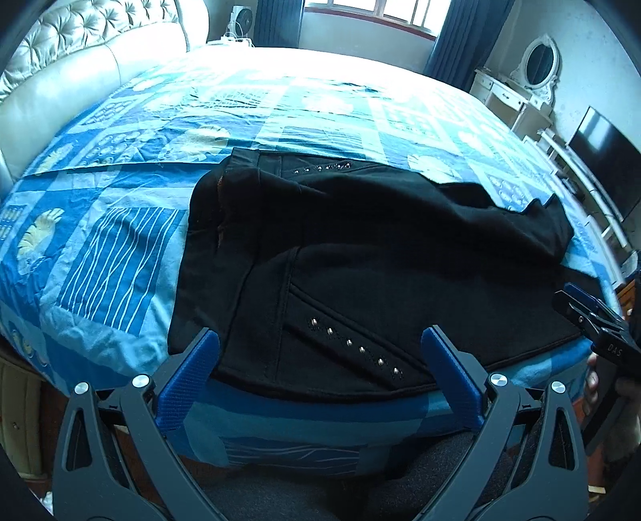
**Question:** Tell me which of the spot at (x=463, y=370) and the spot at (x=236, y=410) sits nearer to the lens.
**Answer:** The spot at (x=463, y=370) is closest.

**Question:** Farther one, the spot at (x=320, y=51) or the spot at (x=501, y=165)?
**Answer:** The spot at (x=320, y=51), by depth.

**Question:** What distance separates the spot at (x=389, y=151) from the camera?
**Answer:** It's roughly 404 mm from the lens.

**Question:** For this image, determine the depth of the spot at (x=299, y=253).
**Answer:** Its depth is about 223 mm.

